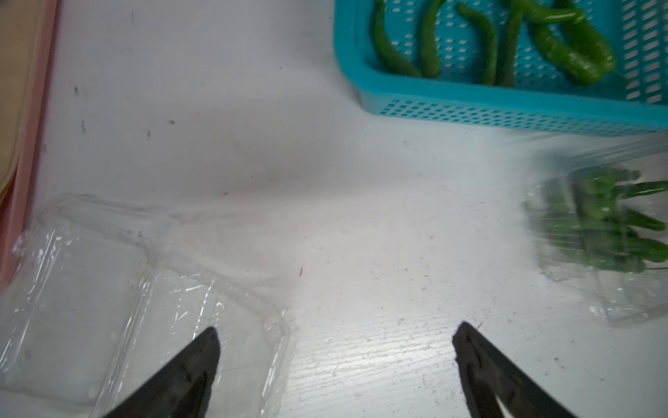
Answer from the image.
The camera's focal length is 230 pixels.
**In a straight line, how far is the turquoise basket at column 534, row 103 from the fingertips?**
Approximately 17.6cm

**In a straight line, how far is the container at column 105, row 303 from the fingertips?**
Approximately 24.5cm

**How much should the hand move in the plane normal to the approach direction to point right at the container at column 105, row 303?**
21.1cm left, 8.6cm down

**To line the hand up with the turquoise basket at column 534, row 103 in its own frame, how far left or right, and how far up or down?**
12.7cm right, 7.5cm up

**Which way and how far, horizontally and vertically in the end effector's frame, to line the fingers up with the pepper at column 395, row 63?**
6.2cm right, 10.1cm up

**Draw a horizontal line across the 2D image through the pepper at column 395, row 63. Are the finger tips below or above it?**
Below

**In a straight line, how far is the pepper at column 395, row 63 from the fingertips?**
Approximately 23.7cm

